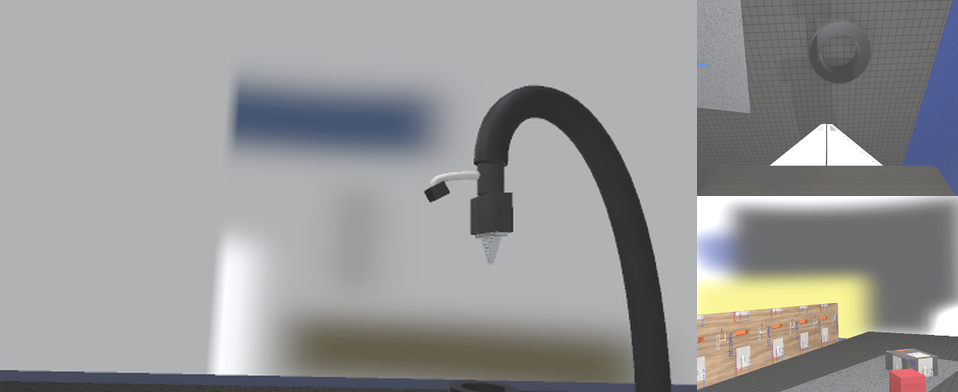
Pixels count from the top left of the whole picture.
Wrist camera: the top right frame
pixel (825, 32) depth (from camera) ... 11.4in
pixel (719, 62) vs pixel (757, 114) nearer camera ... pixel (719, 62)
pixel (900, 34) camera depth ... 13.4in
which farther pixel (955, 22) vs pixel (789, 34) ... pixel (955, 22)
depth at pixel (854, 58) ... 13.8in
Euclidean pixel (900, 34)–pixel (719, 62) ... 15.4in
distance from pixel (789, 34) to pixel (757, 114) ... 8.9in
